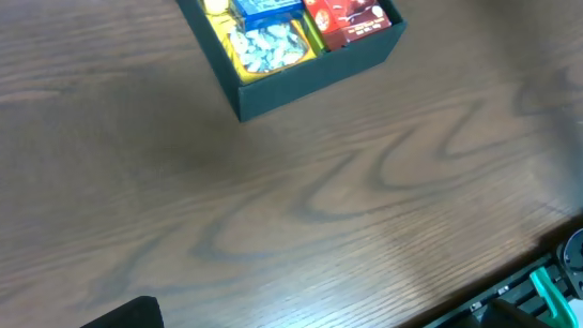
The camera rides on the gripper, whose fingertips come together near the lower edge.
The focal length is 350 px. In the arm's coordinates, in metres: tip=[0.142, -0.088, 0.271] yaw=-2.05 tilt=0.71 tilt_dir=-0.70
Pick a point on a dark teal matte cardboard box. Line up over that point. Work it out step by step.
Dark teal matte cardboard box: at (262, 95)
Going straight down, the gripper lands at: (266, 287)
Offset right in the image ≈ -0.014 m
Offset up in the image ≈ 0.193 m
Image right, in the arm's axes = (cos(yaw), sin(yaw)) = (cos(-2.05), sin(-2.05)) = (-0.461, -0.887)
Image up, in the arm's axes = (-sin(yaw), cos(yaw)) = (0.887, -0.461)
Move = offset right * image right + offset up * image up = -0.014 * (-0.461, -0.887) + 0.193 * (0.887, -0.461) = (0.178, -0.077) m
Target = tip + move = (0.142, -0.088) + (0.178, -0.077) = (0.320, -0.165) m
Length of the move = sqrt(0.178^2 + (-0.077)^2) = 0.194 m
Lined up to begin with (within 0.02 m)? 0.194 >= 0.02, so no
